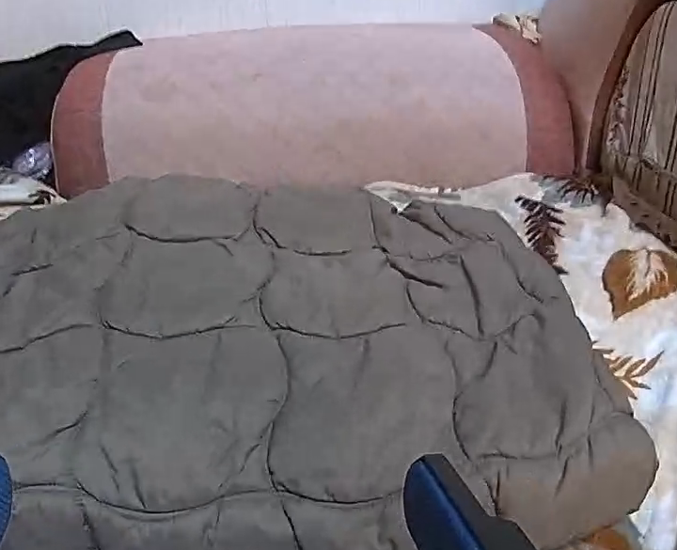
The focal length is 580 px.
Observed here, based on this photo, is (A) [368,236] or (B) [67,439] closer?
(B) [67,439]

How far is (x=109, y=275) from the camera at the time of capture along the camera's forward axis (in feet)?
1.099

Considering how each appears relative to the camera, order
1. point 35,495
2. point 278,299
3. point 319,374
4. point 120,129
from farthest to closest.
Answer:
point 120,129
point 278,299
point 319,374
point 35,495

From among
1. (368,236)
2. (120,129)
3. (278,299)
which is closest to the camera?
(278,299)

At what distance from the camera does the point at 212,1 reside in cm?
96.4

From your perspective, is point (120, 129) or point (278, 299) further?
point (120, 129)

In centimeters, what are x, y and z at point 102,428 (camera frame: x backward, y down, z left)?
(-25.6, 7.5, 11.2)

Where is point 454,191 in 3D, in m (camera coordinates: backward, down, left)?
(-0.816, -0.119, -0.169)

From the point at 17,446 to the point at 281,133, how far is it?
24.06 inches

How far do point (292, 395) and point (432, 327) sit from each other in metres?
0.100

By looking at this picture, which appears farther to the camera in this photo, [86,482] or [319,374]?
[319,374]

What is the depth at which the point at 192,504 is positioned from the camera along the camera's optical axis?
0.803 ft

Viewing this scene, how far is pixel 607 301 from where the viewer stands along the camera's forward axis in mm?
542

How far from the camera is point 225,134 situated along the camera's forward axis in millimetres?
772

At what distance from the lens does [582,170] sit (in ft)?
2.820

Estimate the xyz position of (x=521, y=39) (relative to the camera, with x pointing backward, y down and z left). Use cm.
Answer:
(-92.6, -40.6, -33.8)

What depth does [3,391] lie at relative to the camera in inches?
10.49

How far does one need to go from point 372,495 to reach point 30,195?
71.7 cm

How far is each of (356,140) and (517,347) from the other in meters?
0.522

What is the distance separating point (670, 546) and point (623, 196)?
554mm

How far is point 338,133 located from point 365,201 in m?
0.363

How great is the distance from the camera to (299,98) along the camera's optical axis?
78.7 cm

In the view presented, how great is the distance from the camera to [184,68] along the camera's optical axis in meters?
0.796
